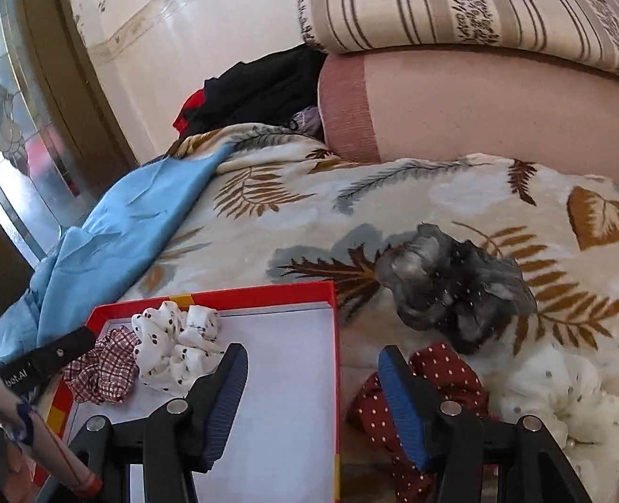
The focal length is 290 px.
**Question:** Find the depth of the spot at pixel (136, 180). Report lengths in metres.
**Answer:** approx. 0.546 m

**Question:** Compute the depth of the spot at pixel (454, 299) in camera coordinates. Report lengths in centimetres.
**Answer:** approx. 16.2 cm

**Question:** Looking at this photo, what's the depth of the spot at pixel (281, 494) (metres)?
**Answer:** approx. 0.124 m

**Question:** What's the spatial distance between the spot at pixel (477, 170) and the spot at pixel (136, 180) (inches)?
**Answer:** approx. 25.3 in

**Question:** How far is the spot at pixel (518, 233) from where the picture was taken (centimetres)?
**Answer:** approx. 23.5 cm

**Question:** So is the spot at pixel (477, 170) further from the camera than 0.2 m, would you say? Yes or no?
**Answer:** yes

